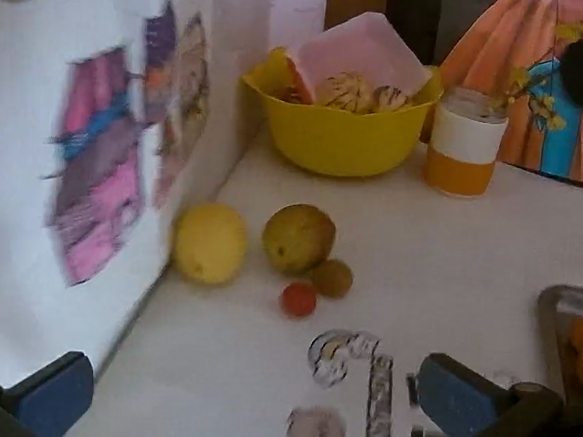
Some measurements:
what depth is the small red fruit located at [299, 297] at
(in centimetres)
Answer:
35
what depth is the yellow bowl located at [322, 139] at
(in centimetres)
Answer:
48
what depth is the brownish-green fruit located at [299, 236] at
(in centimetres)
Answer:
36
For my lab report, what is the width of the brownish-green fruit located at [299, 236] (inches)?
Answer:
2
